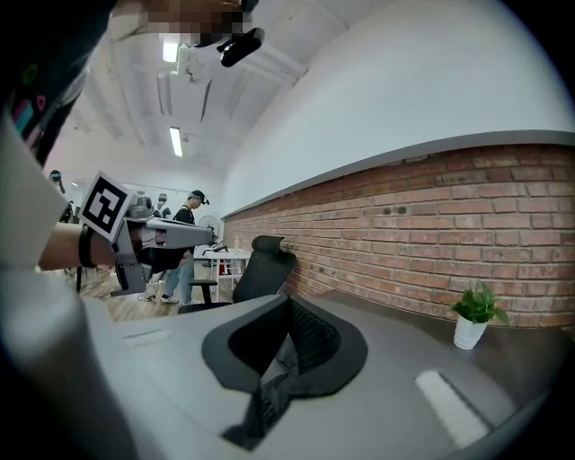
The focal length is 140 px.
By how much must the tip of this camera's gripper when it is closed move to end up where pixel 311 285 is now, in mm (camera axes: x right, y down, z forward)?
(156, 351, 782)

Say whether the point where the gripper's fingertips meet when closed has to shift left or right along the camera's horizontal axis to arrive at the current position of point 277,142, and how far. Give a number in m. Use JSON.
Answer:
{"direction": "left", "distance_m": 0.122}

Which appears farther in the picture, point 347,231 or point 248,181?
point 248,181

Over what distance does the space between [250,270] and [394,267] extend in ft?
3.418

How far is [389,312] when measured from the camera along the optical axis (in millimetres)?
436

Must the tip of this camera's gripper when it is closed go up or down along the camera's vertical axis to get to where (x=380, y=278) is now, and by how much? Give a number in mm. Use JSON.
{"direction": "down", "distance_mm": 185}

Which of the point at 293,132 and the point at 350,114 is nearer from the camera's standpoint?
the point at 350,114

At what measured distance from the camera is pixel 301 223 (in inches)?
41.01

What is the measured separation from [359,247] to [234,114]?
290.7 cm

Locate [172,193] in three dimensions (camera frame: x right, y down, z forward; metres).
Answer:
(-3.517, -1.011, 3.255)

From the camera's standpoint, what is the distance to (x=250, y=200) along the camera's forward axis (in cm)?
168.0

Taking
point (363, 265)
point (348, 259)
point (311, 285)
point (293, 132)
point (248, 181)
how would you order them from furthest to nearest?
point (248, 181), point (293, 132), point (311, 285), point (348, 259), point (363, 265)

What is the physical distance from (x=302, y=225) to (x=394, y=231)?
640 mm

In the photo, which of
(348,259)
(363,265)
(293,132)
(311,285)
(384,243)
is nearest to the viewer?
(384,243)

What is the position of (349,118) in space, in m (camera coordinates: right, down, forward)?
(0.321, -0.592, 0.580)

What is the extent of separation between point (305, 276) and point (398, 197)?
2.475ft

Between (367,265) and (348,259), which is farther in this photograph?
(348,259)

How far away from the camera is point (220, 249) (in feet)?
5.354

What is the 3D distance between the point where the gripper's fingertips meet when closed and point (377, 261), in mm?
633

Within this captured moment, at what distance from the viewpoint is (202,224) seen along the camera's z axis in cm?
357.4

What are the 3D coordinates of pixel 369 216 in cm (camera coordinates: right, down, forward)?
(40.1, -5.6, 62.0)

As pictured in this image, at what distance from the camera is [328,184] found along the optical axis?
85.4 cm

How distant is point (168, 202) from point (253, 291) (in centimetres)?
419.9

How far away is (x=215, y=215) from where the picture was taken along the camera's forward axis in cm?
382.2

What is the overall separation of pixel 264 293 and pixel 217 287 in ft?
2.521

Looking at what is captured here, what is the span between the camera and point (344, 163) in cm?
60.9

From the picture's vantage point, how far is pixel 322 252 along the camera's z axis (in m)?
0.850
